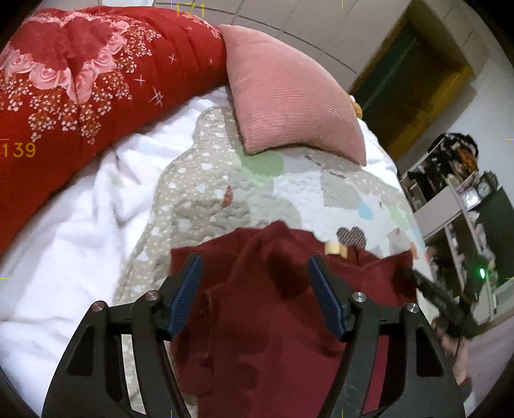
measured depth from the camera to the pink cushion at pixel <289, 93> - 0.30 m
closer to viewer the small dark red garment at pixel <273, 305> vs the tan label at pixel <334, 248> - The small dark red garment
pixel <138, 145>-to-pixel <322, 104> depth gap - 0.08 m
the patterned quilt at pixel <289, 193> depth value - 0.32 m
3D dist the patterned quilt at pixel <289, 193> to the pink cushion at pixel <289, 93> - 0.18 m
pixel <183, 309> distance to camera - 0.08 m
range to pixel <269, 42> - 0.33 m
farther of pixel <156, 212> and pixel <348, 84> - Pixel <348, 84>
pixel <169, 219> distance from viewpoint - 0.21 m
